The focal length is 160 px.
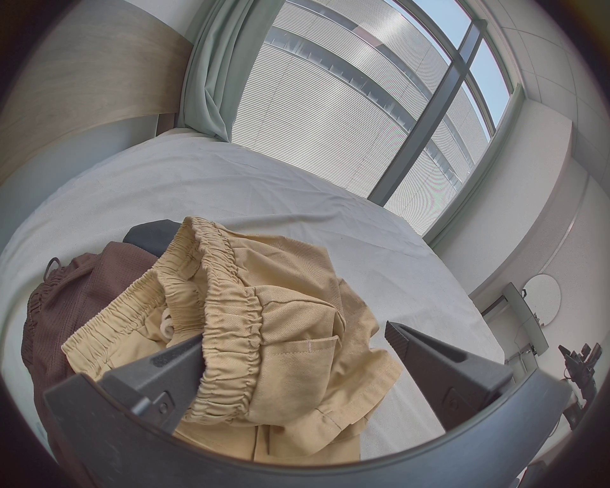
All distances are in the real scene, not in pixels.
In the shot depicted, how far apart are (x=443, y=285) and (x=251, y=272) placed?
3.004 feet

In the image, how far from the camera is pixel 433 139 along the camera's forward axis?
101.8cm

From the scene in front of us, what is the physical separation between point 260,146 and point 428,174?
57.91 inches

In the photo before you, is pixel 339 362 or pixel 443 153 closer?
pixel 339 362

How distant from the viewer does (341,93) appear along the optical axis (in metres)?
0.800

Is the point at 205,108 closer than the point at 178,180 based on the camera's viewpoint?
No

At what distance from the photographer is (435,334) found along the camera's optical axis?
34.3cm

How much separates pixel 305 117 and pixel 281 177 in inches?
21.04

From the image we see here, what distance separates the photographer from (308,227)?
0.445 meters

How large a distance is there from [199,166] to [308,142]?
0.781m

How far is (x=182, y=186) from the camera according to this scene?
0.319 m

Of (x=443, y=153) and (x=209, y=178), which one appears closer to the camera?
(x=209, y=178)

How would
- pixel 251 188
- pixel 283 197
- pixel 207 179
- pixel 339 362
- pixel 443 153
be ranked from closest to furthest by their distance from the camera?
pixel 339 362
pixel 207 179
pixel 251 188
pixel 283 197
pixel 443 153

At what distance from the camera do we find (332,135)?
3.237ft

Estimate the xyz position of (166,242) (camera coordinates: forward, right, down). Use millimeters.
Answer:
(162, -166, -2)

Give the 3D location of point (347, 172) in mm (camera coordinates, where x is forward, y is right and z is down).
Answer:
(1210, 333, -560)

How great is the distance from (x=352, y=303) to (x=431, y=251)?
1.238 metres

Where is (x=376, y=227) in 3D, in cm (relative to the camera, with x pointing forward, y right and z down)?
(76.2, 35.3, -8.0)

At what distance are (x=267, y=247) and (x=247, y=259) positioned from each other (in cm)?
3.8

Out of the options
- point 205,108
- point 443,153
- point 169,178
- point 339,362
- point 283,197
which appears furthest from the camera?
point 443,153

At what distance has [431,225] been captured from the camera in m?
1.691

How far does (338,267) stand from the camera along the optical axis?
14.74 inches

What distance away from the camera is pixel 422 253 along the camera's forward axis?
2.837 ft
